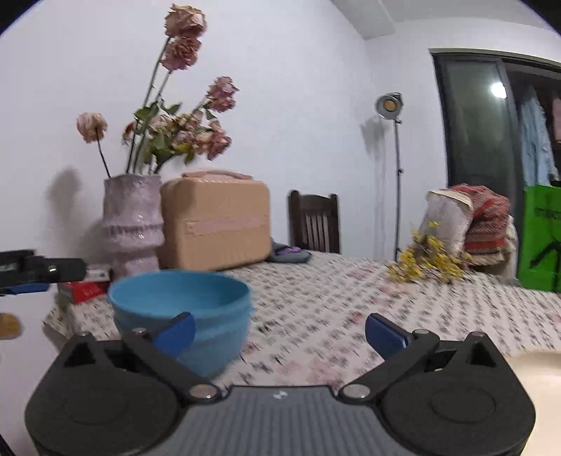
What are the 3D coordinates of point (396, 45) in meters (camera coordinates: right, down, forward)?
(1.065, -1.932, 1.671)

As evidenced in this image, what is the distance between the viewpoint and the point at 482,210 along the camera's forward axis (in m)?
0.934

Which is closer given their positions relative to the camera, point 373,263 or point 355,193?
point 373,263

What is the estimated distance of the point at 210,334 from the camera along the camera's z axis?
0.673 ft

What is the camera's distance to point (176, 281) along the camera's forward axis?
32.1cm

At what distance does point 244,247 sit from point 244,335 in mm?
481

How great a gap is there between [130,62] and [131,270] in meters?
0.599

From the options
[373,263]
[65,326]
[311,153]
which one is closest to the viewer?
[65,326]

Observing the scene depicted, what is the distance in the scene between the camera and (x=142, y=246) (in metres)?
0.460

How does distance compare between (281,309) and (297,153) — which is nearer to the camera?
(281,309)

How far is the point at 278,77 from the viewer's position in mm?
1014

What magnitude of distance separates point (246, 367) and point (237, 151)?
0.810 metres

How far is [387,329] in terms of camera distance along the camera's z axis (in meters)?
0.106

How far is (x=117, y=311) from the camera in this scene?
19.3 centimetres

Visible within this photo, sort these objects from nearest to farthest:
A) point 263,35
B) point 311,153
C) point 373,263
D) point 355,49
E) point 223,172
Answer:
1. point 223,172
2. point 373,263
3. point 263,35
4. point 311,153
5. point 355,49

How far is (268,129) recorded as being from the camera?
1.010m

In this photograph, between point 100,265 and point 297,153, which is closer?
point 100,265

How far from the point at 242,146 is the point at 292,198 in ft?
1.077

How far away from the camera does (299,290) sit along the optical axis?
54.4 centimetres

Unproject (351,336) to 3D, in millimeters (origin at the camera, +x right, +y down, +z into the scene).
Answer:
(97, 118, 343)

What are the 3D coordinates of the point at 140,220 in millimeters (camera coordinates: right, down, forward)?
(-274, -62, 451)

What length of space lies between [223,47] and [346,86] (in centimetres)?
111.3

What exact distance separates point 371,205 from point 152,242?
1.852m
